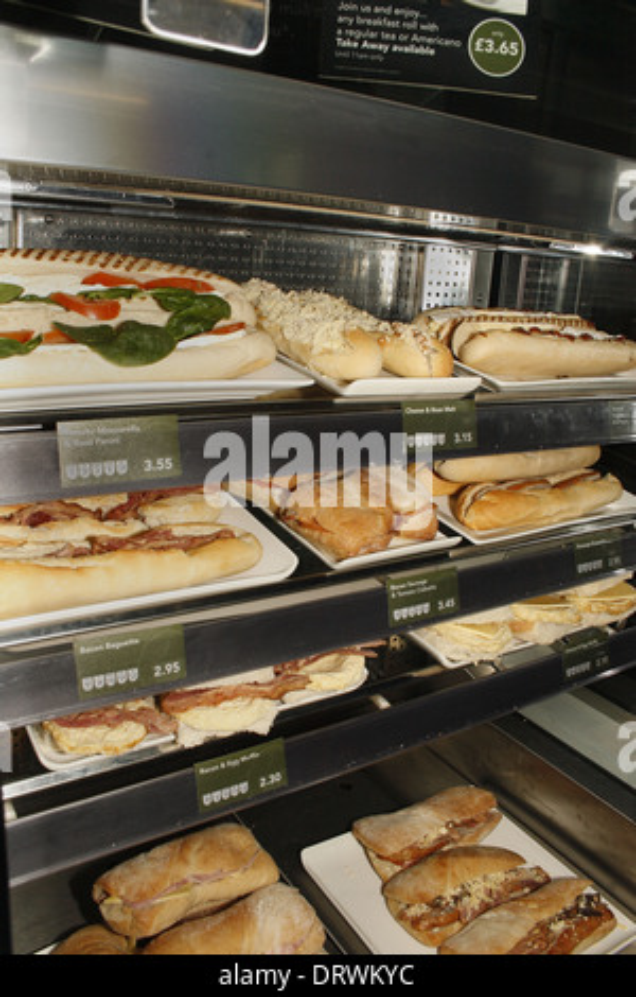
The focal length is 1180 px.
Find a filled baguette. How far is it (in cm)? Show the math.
Pixel: (344, 336)
Edges: (249, 300), (452, 370)
Size in pixels = √((452 - 249)² + (370 - 300)²) = 215 px
True size ≈ 17.6 cm
Depth = focal length · true size / size in pixels = 1180 · 17.6 / 215 = 96.6 cm
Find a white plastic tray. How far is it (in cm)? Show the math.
Pixel: (395, 385)
Edges: (285, 361), (478, 387)
Size in pixels = √((478 - 285)² + (387 - 361)²) = 195 px
True size ≈ 15.6 cm
Depth = focal length · true size / size in pixels = 1180 · 15.6 / 195 = 94.4 cm
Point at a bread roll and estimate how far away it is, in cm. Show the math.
Pixel: (183, 879)
Edges: (100, 911), (263, 851)
Size in pixels = √((263 - 100)² + (911 - 851)²) = 174 px
True size ≈ 14.9 cm
Depth = focal length · true size / size in pixels = 1180 · 14.9 / 174 = 101.0 cm
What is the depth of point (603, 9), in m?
1.273
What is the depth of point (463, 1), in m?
0.904
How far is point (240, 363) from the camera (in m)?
0.882
